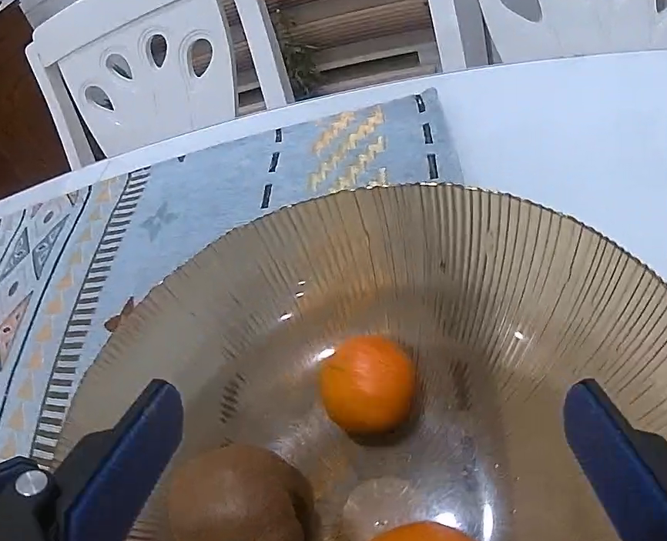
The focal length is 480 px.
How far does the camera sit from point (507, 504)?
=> The depth is 7.1 in.
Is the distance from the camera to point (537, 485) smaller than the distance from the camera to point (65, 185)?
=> yes
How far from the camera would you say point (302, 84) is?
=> 67.0 in from the camera.
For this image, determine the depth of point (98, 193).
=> I'd estimate 18.1 in.
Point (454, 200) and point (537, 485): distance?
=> Roughly 5.1 in in a straight line.
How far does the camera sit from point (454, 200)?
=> The camera is 7.8 in from point (454, 200).
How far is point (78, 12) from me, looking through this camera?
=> I'd say 19.5 in.
